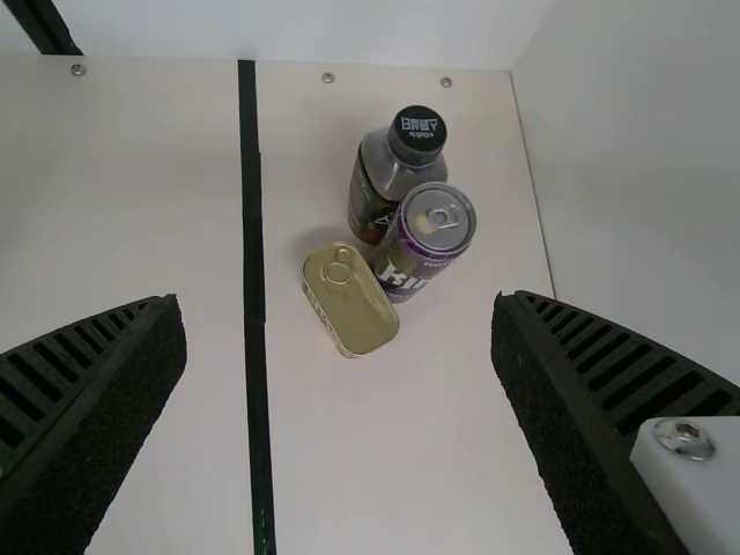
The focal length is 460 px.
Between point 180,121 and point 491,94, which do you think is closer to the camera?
point 180,121

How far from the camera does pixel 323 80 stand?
20.00 inches

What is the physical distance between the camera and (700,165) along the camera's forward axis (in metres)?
0.319

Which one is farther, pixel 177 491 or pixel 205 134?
pixel 205 134

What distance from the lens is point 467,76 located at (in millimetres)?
544

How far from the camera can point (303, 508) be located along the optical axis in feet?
1.274

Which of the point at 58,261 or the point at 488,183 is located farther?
the point at 488,183

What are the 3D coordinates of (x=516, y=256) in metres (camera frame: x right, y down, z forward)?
(0.158, -0.022, 0.492)

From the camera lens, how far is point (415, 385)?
0.434m

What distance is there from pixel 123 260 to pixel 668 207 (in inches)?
18.36

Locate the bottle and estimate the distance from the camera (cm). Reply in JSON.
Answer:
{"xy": [393, 174], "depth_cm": 34.0}

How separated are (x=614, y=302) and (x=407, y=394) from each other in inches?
8.16

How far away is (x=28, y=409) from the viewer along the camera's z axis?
0.240 ft

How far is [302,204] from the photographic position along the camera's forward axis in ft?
1.523

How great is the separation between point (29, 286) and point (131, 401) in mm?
404

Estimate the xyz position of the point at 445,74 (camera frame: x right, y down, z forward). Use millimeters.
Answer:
(89, -241, 540)

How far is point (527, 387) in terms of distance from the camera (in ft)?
0.304

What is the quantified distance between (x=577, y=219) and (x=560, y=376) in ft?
1.362
